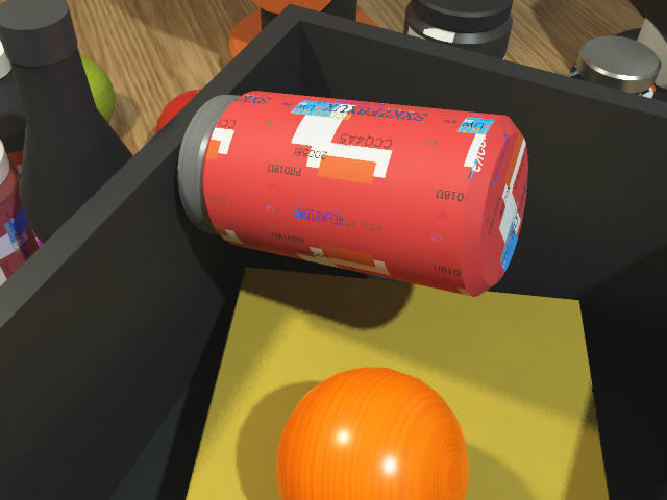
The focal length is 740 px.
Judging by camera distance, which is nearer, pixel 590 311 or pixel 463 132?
pixel 463 132

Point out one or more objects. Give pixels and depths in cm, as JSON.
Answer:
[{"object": "jar", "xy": [360, 185], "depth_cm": 29.6}]

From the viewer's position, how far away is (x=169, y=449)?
419 mm

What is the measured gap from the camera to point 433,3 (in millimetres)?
492

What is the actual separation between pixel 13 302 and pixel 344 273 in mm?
269

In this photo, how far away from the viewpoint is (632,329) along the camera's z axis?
1.554ft

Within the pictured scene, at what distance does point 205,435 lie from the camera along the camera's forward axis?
36.1 cm

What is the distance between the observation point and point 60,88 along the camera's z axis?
12.49 inches

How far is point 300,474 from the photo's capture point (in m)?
0.280

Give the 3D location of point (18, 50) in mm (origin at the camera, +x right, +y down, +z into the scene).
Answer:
(-129, -82, 301)

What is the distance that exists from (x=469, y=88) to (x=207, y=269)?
0.178 meters

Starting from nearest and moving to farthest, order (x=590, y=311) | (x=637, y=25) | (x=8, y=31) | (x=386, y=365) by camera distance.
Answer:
(x=8, y=31) < (x=386, y=365) < (x=590, y=311) < (x=637, y=25)

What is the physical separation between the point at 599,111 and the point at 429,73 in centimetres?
9.3

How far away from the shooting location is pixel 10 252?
425mm

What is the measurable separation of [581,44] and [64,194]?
0.568 metres

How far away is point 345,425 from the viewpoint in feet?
0.914

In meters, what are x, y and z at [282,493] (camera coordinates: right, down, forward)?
(-0.020, 0.097, 0.292)
